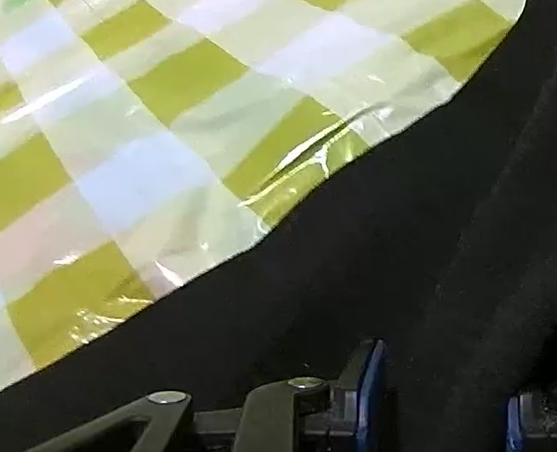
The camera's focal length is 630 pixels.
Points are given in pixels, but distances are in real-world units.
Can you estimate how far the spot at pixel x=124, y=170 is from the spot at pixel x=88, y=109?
7.4 centimeters

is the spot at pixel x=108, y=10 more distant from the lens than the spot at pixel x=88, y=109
Yep

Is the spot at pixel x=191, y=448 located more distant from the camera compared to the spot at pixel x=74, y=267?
Nope

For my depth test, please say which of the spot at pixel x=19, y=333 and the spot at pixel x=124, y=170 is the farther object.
The spot at pixel x=124, y=170

